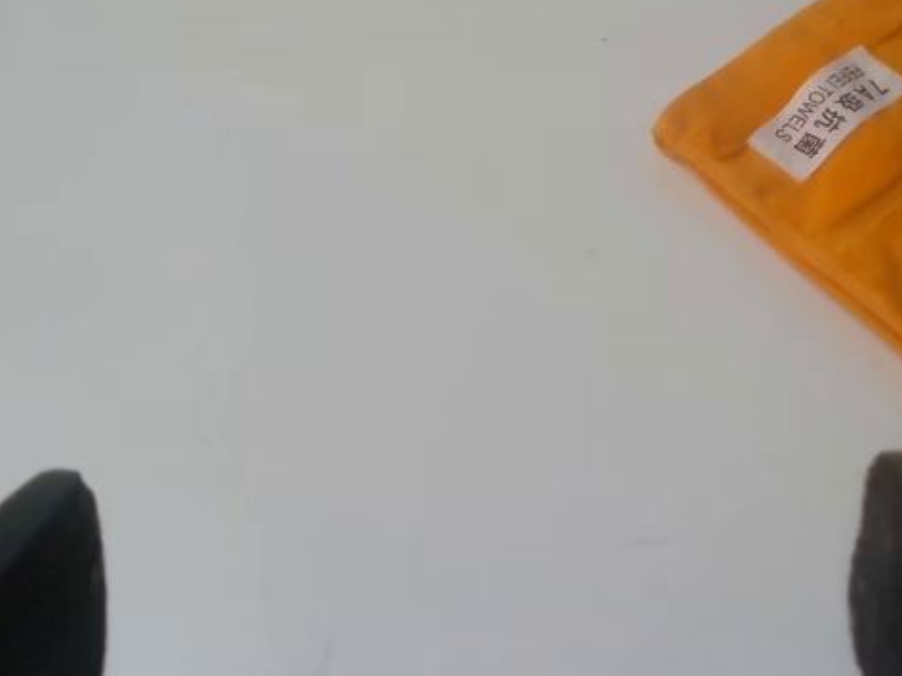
The small white label at column 853, row 86 is roughly 1.1 inches across.
